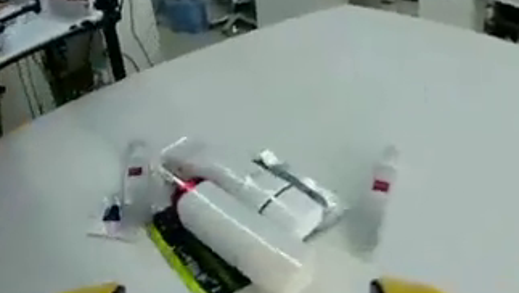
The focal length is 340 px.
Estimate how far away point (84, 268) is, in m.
0.256
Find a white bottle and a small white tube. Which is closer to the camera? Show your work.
White bottle: pixel (384, 173), depth: about 29.4 cm
Small white tube: pixel (253, 242), depth: about 23.4 cm
Depths: 23.4 < 29.4
Closer to the camera: small white tube
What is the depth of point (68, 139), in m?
0.447
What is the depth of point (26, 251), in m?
0.268
